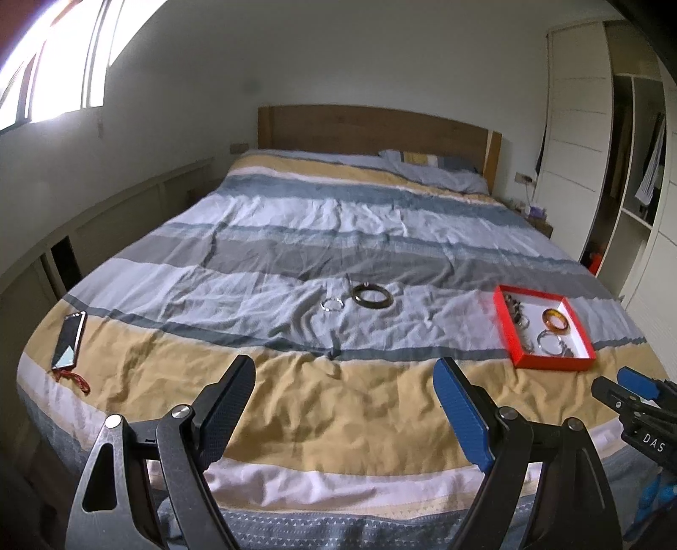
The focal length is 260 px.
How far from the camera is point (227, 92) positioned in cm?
147.3

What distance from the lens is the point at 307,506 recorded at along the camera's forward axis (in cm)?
19.3

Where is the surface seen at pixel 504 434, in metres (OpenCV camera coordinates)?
(0.051, 0.047, 0.062)

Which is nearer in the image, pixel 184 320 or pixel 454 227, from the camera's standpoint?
pixel 184 320

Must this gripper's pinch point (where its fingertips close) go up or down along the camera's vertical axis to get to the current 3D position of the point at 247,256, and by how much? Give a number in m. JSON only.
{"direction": "up", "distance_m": 0.111}

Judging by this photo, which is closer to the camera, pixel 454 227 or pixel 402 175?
pixel 454 227

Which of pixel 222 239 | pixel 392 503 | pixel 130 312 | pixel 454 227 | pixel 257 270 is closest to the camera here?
pixel 392 503

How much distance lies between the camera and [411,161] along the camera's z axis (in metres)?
1.624

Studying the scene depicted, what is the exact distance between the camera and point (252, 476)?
212 millimetres

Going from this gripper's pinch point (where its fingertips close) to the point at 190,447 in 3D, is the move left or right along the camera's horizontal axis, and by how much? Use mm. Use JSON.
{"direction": "left", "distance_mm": 46}

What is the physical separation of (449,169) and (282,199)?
1.244 meters

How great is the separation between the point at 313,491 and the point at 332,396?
12.6 cm

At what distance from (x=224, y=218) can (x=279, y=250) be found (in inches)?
12.37

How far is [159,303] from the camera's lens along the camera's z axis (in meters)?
0.409

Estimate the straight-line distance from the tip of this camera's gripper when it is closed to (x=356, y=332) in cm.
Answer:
28.7

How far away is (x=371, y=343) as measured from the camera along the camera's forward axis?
1.310ft

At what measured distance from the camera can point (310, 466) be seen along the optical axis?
0.758ft

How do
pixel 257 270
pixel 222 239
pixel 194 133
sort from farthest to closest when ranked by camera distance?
pixel 194 133, pixel 222 239, pixel 257 270

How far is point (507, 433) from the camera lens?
6.2cm

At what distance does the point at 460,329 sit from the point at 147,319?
22.44 inches

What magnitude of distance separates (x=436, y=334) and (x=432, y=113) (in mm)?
1843

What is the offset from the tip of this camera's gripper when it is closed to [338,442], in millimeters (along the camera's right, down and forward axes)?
(-6, 138, 125)

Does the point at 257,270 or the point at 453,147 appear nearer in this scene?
the point at 257,270

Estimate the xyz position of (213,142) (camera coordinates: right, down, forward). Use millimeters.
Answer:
(-1087, -1212, 1722)

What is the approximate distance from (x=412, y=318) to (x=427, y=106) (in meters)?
1.821

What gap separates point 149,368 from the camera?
0.301 metres

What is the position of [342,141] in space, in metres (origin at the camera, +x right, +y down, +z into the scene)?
(-0.006, -1.048, 1.662)
